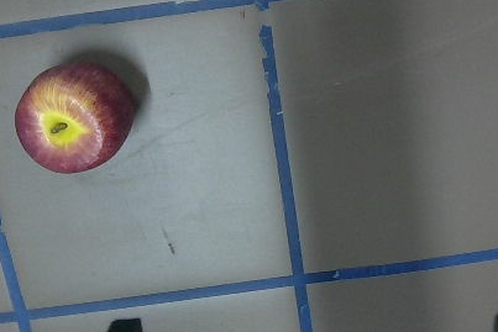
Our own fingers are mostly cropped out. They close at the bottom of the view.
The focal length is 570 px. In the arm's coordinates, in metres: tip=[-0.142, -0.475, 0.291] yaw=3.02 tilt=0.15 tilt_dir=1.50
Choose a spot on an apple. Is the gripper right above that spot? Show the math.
Apple: pixel (75, 109)
Going straight down, the gripper lands at: (283, 101)
Offset right in the image ≈ -0.144 m
Offset up in the image ≈ 0.009 m
Image right, in the arm's axes = (cos(yaw), sin(yaw)) = (cos(3.02), sin(3.02)) = (-0.993, 0.121)
Image up, in the arm's axes = (-sin(yaw), cos(yaw)) = (-0.121, -0.993)
Move = offset right × image right + offset up × image up = -0.144 × (-0.993, 0.121) + 0.009 × (-0.121, -0.993) = (0.142, -0.026) m
Goal = tip + move = (-0.142, -0.475) + (0.142, -0.026) = (0.000, -0.501) m
Length of the move = √(0.142² + (-0.026)²) = 0.144 m
Lined up (within 0.02 m)? 0.144 ≥ 0.02, so no
